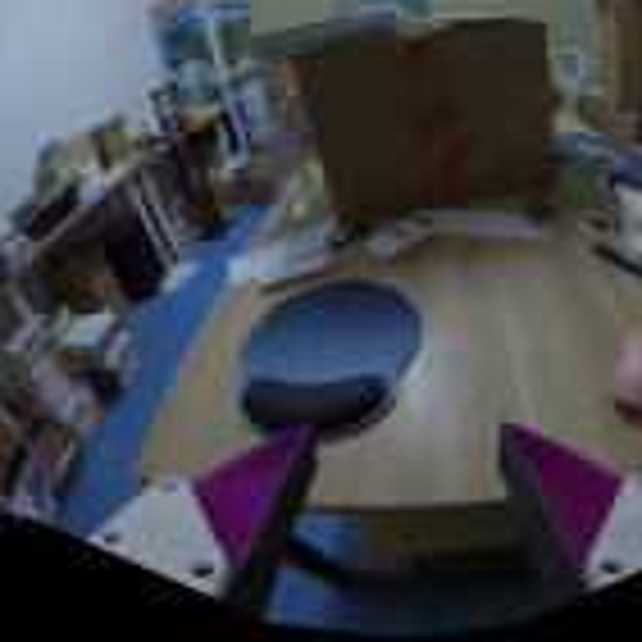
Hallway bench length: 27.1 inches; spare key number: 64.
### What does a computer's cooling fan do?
It moves air through the computer to carry heat away from its parts.

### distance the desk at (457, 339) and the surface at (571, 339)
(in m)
Roughly 0.128 m.

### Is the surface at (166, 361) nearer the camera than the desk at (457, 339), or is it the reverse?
The desk at (457, 339).

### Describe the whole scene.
A gripper with purple ridged pads is held over a light wooden desk in a cluttered office. On the desk are a dark mouse pad with a wrist rest, a pale remote-like device, some papers and a big cardboard box. To the left, more furniture and shelves are piled with assorted items above a blue floor.

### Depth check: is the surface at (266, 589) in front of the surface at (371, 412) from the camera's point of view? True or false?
True.

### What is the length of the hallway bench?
The hallway bench is 27.1 inches long.

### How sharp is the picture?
It is rather blurry, with fine details and small text impossible to make out.

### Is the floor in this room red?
No, it's blue.

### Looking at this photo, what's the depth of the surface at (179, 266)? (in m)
Roughly 2.522 m.

